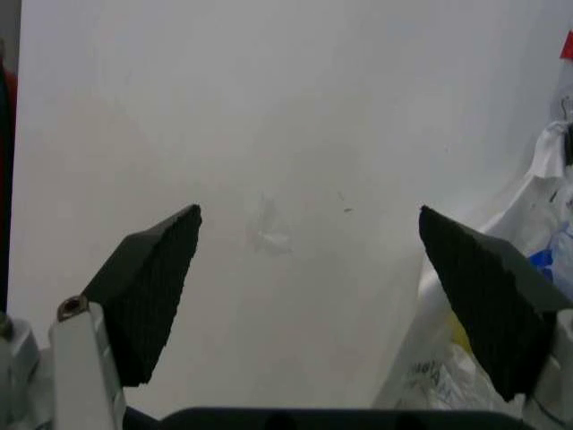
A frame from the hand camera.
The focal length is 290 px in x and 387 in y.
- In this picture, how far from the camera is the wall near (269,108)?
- 42.7 centimetres.
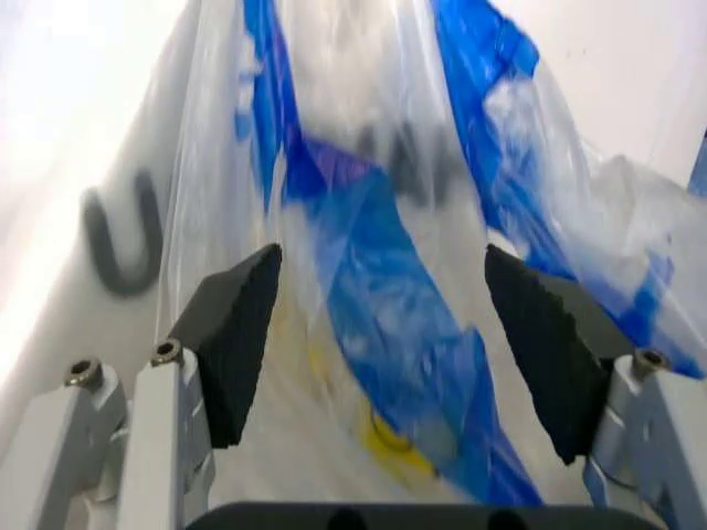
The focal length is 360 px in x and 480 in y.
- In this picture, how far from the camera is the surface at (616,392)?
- 8.2 centimetres.
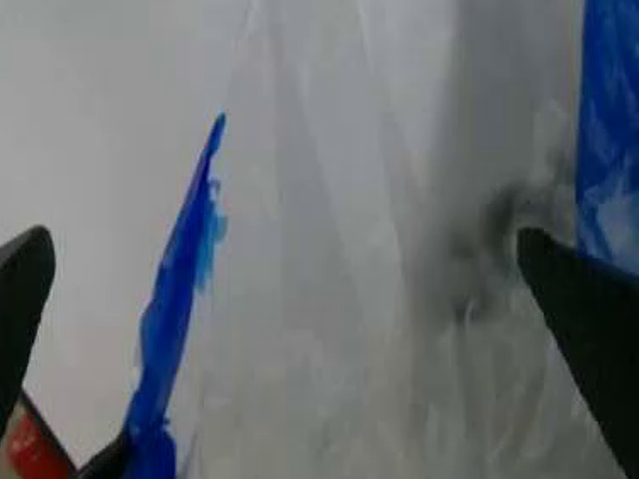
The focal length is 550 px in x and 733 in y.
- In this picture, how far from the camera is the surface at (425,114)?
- 26.2 centimetres.
